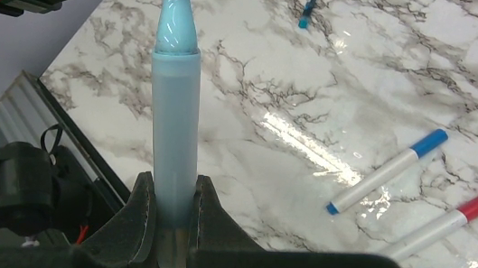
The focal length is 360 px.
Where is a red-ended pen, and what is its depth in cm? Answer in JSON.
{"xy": [452, 221], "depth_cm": 28.8}
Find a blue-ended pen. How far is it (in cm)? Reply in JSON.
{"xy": [307, 10], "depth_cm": 40.8}
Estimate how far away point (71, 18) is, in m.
0.61
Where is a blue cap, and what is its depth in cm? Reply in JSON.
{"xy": [436, 138], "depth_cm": 31.2}
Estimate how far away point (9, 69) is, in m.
0.60
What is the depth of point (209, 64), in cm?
45.3
